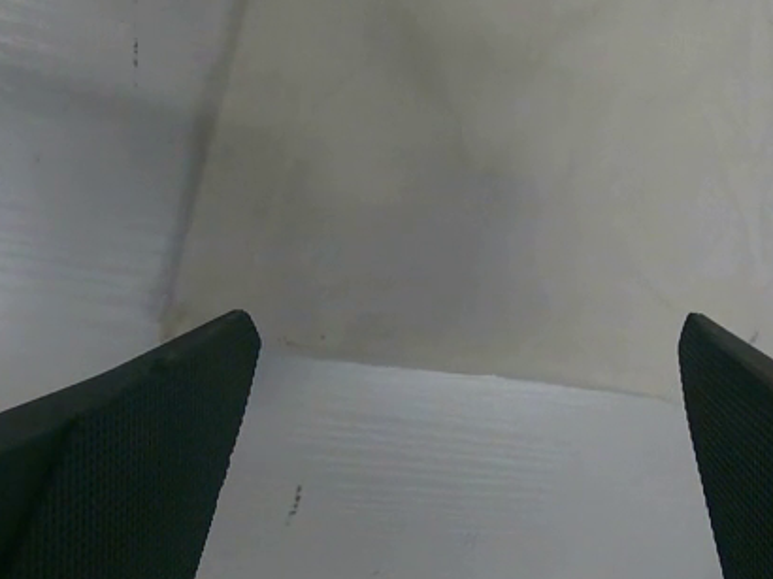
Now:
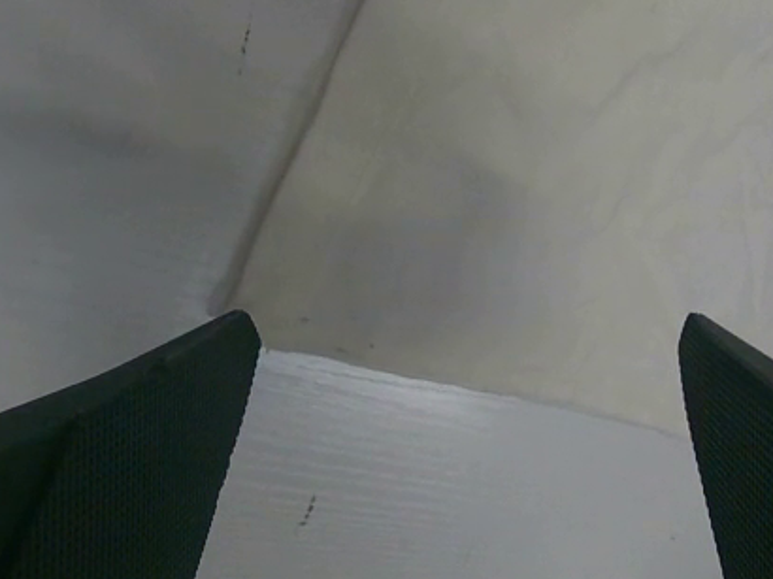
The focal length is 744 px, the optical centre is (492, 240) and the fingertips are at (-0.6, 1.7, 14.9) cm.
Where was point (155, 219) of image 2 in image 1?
[76, 235]
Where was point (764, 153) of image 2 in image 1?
[735, 99]
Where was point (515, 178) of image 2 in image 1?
[451, 151]
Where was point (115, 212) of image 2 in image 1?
[35, 231]
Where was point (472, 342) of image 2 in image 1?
[434, 324]
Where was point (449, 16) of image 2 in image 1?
[342, 2]
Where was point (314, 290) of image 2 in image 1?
[253, 286]
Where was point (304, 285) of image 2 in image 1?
[241, 283]
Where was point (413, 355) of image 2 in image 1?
[372, 343]
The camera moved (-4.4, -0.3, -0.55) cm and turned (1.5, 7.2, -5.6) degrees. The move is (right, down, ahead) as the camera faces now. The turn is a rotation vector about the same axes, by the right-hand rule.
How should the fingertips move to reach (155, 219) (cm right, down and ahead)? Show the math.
In image 1: (76, 235)
Lens distortion: small
Corrected for the turn = (76, 235) rotated by (-1.5, -7.2, 5.6) degrees = (-55, 206)
Disparity in x = -55 - 155 = -210 px
Pixels from centre = -55 - 492 = -547 px
Depth = (focal length × move right - pixels from centre × move ahead) / disparity = (744 × (-4.4) - (-547) × (-0.55)) / (-210) = (-3273.6 - 300.85) / (-210) = -3574.45 / (-210) = 17.0 cm
Right of the camera = (x - centre x) × depth / focal length = (155 - 492) × 17.0 / 744 = -7.7 cm
Down from the camera = (y - centre y) × depth / focal length = (219 - 240) × 17.0 / 744 = -0.5 cm
From the fingertips = (right, down, depth) - fingertips = (-7.7, -0.5, 17.0) - (-0.6, 1.7, 14.9) = (-7.1, -2.2, 2.1) cm
Is that point where the fingertips would close? no
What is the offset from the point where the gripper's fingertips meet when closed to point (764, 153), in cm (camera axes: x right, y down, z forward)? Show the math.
In image 1: (735, 99)
Lens distortion: small
Corrected for the turn = (735, 99) rotated by (-1.5, -7.2, 5.6) degrees = (645, 142)
Disparity in x = 645 - 764 = -119 px
Pixels from centre = 645 - 492 = 153 px
Depth = (focal length × move right - pixels from centre × move ahead) / disparity = (744 × (-4.4) - 153 × (-0.55)) / (-119) = (-3273.6 - (-84.15)) / (-119) = -3189.45 / (-119) = 26.8 cm
Right of the camera = (x - centre x) × depth / focal length = (764 - 492) × 26.8 / 744 = 9.8 cm
Down from the camera = (y - centre y) × depth / focal length = (153 - 240) × 26.8 / 744 = -3.1 cm
From the fingertips = (right, down, depth) - fingertips = (9.8, -3.1, 26.8) - (-0.6, 1.7, 14.9) = (10.4, -4.8, 11.9) cm
Is that point where the fingertips would close? no
